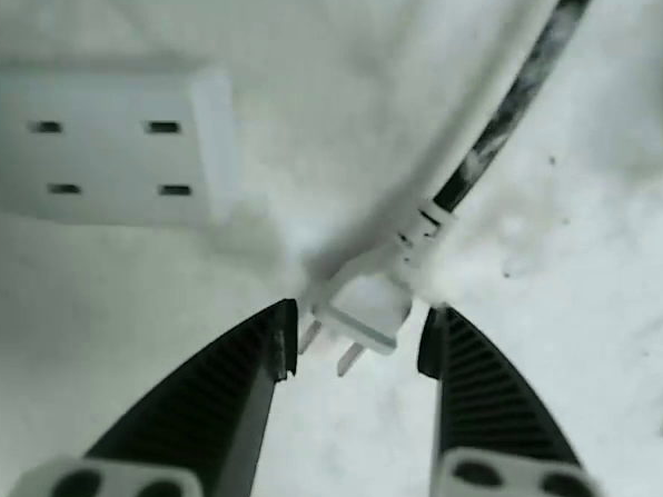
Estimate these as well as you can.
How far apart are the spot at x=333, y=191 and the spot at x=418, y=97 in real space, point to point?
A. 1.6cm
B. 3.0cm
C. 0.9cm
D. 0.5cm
B
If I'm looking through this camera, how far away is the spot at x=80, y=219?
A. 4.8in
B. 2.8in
A
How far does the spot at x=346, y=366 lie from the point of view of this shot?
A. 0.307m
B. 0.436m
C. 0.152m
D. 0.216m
C
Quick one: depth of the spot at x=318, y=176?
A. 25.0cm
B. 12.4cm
B
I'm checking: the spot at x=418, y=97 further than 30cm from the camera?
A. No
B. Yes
A
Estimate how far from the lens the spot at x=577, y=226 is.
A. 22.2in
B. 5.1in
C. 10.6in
B
